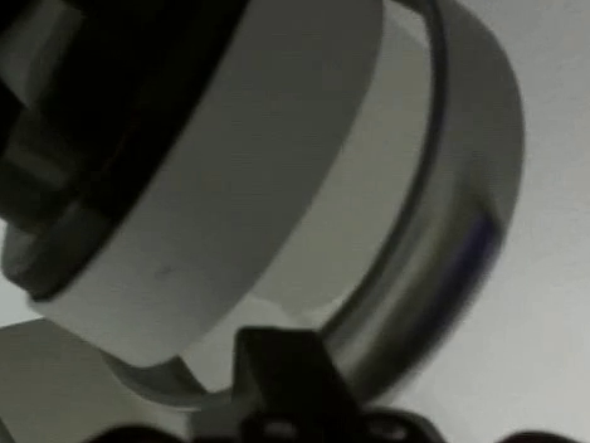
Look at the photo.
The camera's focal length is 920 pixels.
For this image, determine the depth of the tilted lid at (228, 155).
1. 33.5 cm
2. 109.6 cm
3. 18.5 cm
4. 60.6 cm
3
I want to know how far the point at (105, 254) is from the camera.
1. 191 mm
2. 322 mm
1
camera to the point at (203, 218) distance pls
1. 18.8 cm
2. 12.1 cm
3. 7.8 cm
1
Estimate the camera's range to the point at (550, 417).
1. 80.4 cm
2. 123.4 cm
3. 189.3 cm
1
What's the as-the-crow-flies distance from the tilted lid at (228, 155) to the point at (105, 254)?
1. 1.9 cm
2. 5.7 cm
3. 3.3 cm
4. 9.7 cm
3
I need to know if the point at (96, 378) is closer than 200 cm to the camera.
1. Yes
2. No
1
